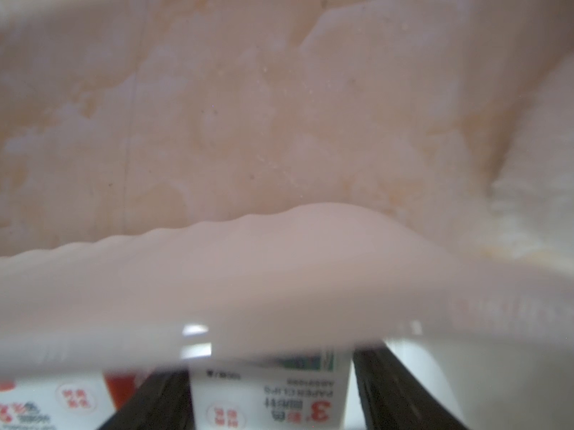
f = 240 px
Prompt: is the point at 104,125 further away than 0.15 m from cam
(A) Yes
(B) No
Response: (B) No

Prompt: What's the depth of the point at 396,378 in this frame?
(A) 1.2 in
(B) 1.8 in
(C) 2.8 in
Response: (C) 2.8 in

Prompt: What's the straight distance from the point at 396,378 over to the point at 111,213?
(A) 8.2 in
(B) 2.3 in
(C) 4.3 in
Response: (C) 4.3 in

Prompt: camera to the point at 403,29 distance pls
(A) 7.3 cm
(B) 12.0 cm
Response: (A) 7.3 cm

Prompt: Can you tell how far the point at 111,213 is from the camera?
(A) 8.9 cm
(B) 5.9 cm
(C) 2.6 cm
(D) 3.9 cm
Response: (A) 8.9 cm

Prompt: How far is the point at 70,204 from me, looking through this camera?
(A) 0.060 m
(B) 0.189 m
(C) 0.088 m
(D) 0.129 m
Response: (C) 0.088 m

